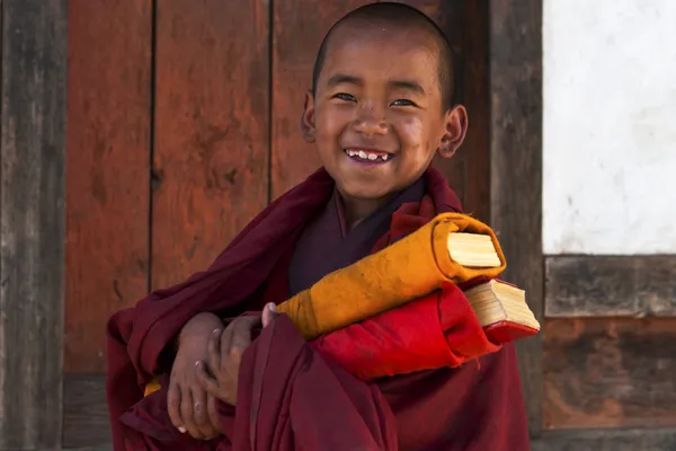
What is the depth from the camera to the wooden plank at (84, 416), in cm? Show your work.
Edges: (87, 374), (86, 449)
Actual size across the view ≈ 17.3 cm
Size in pixels = √((87 - 86)² + (449 - 374)²) = 75 px
Focal length ≈ 2110 px
Depth = focal length · actual size / size in pixels = 2110 · 17.3 / 75 = 486.7 cm
